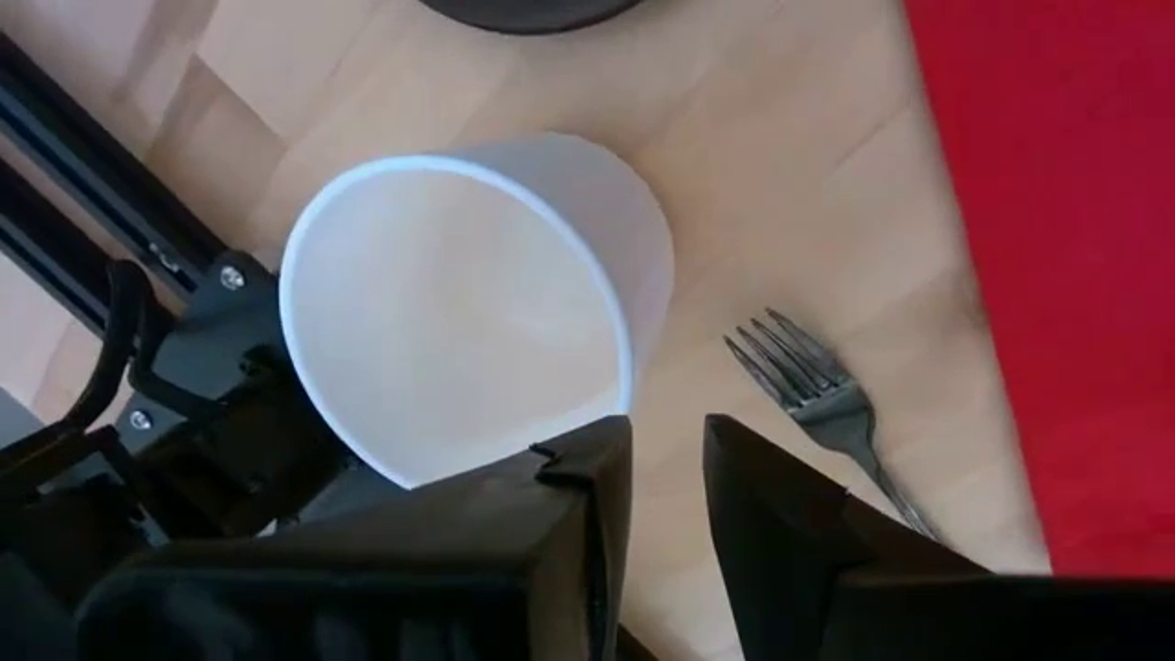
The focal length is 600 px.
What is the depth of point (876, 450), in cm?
22.2
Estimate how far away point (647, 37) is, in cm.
18.6
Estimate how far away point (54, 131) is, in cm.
23.3
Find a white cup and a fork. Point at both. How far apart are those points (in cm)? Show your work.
White cup: at (474, 287), depth ≈ 18.6 cm
Fork: at (814, 388), depth ≈ 21.5 cm
Offset across the image ≈ 12.2 cm
Depth offset = 21.5 - 18.6 = 2.9 cm
Total distance = √(offset across the image² + depth offset²) = √(12.2² + 2.9²) = 12.5 cm
